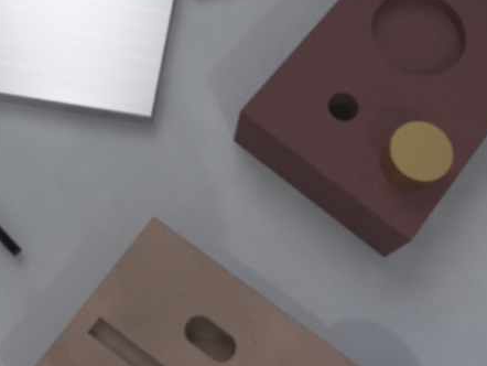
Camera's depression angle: 71 deg
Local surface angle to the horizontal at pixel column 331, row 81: 0 deg
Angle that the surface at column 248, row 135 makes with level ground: 90 deg
